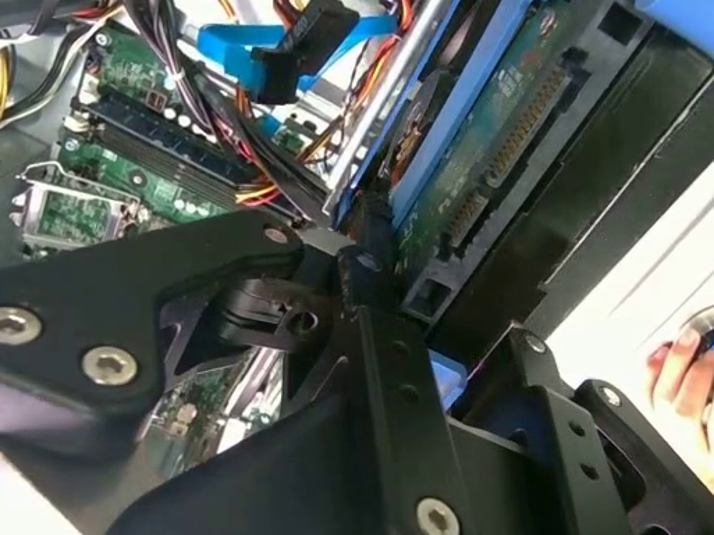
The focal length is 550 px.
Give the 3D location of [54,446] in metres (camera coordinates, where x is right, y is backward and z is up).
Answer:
(-0.034, -0.063, -0.020)

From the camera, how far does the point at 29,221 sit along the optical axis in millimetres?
360

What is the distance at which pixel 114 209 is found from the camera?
14.56 inches

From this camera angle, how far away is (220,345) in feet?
0.332

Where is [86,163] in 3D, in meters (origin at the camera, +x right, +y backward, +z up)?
(-0.173, -0.362, 0.067)

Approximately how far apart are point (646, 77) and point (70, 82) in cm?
34.6

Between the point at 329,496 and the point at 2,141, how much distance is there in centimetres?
37.1

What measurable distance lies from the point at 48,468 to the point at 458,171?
0.094 metres

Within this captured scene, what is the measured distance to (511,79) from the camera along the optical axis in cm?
11.3

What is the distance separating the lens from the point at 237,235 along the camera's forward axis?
0.337ft

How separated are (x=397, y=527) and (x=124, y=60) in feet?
1.118

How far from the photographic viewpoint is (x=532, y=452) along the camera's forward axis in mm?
88

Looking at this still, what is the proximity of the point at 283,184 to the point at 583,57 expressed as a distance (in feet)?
0.673

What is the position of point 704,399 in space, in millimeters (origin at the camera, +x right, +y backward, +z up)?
(249, -379, -94)

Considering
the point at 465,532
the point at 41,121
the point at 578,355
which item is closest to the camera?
the point at 465,532

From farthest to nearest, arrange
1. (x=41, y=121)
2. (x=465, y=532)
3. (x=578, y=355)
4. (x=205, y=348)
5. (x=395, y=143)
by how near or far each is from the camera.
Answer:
(x=578, y=355) → (x=41, y=121) → (x=395, y=143) → (x=205, y=348) → (x=465, y=532)

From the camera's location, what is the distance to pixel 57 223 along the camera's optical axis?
1.272 ft

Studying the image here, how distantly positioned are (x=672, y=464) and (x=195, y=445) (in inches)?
15.60

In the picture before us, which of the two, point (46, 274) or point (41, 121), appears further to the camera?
point (41, 121)

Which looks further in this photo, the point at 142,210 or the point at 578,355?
the point at 578,355

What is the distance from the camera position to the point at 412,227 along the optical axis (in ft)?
0.452

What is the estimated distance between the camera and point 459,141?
0.427 ft
